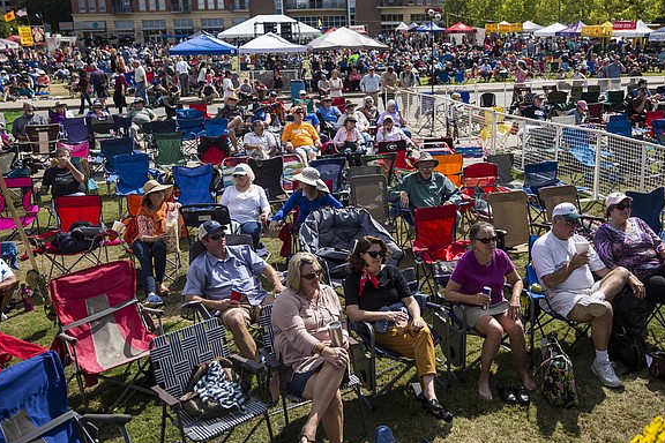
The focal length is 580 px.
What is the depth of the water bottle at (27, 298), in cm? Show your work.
Opposite edges: (24, 284), (29, 311)
True size ~ 29.0 cm
Size in pixels = sqrt((29 - 24)**2 + (311 - 284)**2) = 27 px
Depth = focal length * true size / size in pixels = 580 * 29.0 / 27 = 623.0 cm
